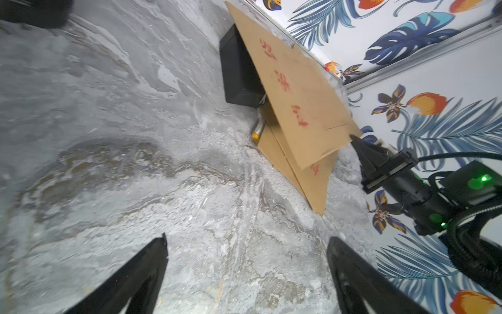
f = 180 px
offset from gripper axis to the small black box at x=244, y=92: 0.3 centimeters to the left, then 4.0 centimeters up
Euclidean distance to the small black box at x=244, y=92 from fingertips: 20.9 centimeters
